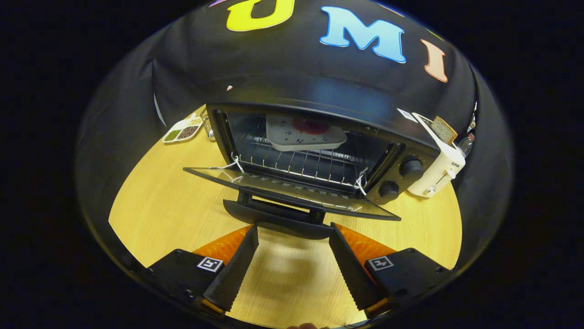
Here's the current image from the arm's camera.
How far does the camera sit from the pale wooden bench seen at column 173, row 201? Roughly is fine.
Roughly 21 cm from the viewpoint.
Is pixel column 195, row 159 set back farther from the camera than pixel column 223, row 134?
yep
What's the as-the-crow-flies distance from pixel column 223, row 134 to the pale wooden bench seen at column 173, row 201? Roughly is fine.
Around 20 cm.
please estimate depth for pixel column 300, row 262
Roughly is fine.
I'd estimate 16 cm.
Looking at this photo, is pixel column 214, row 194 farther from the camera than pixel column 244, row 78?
nope
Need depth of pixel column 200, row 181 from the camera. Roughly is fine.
I'd estimate 27 cm.
